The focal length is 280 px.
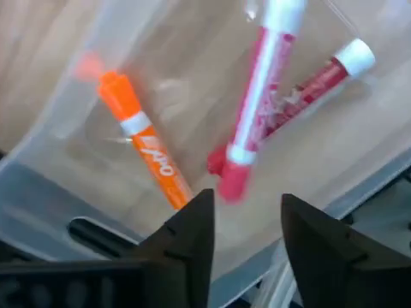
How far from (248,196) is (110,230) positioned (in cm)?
10.5

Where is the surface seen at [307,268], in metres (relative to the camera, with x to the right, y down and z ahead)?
(0.030, 0.034, 0.079)

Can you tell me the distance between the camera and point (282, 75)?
0.17 metres

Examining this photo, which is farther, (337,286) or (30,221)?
(30,221)

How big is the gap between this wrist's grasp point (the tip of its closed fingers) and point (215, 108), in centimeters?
9.3

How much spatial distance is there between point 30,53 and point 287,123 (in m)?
0.17

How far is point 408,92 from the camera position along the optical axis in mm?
175

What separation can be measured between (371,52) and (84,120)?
0.18 m

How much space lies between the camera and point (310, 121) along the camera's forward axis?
188 millimetres

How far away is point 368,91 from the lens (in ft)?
0.58

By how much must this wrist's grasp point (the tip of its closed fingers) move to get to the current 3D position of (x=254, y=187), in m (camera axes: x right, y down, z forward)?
(0.021, 0.006, 0.108)

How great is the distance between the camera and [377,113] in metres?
0.18

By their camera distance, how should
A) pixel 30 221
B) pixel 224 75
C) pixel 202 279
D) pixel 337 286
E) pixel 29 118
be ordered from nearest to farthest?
pixel 337 286, pixel 202 279, pixel 30 221, pixel 224 75, pixel 29 118

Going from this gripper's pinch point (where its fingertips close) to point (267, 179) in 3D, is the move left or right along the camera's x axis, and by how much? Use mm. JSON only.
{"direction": "right", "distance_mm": 31}

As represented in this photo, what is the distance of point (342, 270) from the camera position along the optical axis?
6.0 centimetres

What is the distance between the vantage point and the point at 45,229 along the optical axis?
155mm

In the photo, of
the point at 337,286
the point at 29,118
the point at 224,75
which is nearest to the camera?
the point at 337,286

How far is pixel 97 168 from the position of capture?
211 mm

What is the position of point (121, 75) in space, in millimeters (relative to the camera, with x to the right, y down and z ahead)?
(-49, -46, 166)

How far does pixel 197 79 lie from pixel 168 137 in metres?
0.05

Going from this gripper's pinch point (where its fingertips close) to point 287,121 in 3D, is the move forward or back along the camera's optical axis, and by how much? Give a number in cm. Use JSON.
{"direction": "forward", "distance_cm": 7.1}

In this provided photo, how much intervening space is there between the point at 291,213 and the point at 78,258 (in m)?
0.13

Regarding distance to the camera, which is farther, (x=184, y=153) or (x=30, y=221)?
(x=184, y=153)

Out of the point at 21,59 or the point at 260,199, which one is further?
the point at 260,199

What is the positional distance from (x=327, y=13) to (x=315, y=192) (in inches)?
5.12

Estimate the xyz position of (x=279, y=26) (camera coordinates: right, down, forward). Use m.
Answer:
(0.039, -0.067, 0.143)

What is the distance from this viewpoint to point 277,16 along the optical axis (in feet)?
0.47
